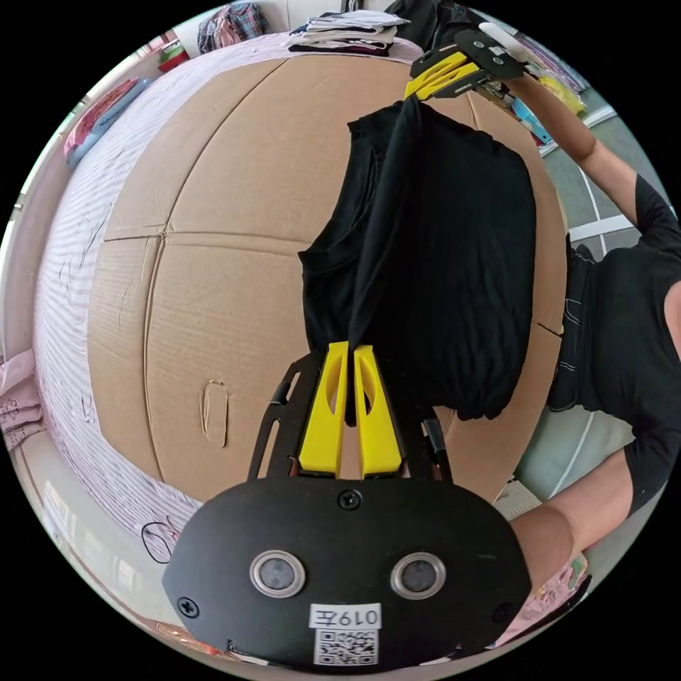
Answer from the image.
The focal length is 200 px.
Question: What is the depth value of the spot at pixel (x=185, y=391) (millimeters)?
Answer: It's 253 mm away.

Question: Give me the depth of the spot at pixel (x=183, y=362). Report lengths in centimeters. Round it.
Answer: Maybe 25 cm.

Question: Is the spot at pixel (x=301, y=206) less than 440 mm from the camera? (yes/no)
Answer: yes

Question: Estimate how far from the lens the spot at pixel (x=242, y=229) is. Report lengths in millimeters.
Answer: The camera is 222 mm from the spot at pixel (x=242, y=229).

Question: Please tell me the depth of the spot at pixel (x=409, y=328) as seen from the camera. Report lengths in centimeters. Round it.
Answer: Looks like 22 cm.

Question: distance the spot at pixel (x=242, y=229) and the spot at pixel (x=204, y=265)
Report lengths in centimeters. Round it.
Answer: Estimated: 7 cm.

